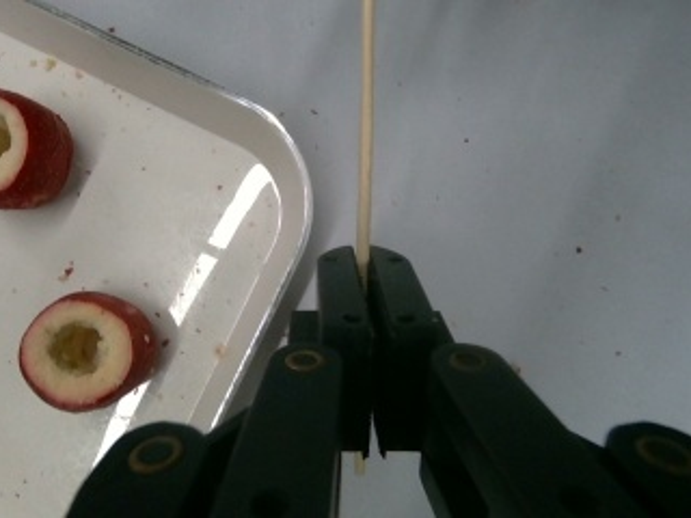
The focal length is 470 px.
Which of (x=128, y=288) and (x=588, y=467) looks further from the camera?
(x=128, y=288)

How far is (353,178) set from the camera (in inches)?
5.41

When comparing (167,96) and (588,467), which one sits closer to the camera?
(588,467)

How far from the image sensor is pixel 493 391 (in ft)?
0.206

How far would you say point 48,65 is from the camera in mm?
130

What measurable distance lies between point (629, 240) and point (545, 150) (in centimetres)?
3.6

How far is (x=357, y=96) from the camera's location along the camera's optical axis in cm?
13.9

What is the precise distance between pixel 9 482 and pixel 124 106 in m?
0.112

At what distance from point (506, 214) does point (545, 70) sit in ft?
0.147

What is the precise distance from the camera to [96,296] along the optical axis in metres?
0.113

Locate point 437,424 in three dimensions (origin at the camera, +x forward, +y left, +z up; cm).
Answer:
(6.8, -1.3, -2.4)

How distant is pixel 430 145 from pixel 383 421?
0.290ft

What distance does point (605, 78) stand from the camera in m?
0.143

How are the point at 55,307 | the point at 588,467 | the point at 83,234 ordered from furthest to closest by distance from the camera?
the point at 83,234 > the point at 55,307 > the point at 588,467

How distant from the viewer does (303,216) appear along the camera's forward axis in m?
0.118

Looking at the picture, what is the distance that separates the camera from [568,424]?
0.137 m

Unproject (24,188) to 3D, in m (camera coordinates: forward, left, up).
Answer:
(0.113, 0.082, 0.018)
